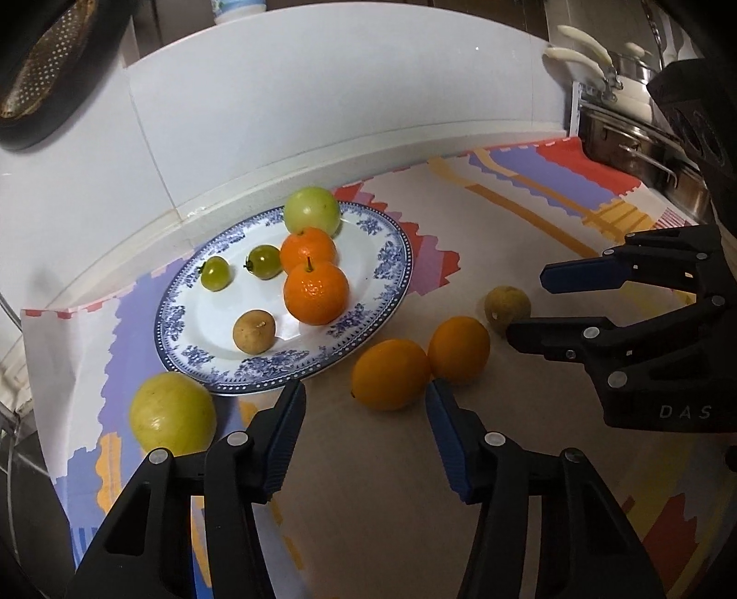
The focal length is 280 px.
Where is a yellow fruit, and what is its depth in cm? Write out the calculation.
Position in the image: (390, 375)
Opposite edges: (352, 374), (430, 374)
Span in pixels = 430 - 352 = 78 px
Physical span ~ 3.6 cm
Depth = focal length * physical span / span in pixels = 280 * 3.6 / 78 = 12.9 cm
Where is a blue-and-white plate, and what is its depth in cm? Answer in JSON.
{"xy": [195, 319], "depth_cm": 19.6}
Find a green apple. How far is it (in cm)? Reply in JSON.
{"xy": [311, 207], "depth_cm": 21.3}
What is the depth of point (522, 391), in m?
0.128
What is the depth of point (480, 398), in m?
0.131
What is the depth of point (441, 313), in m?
0.172
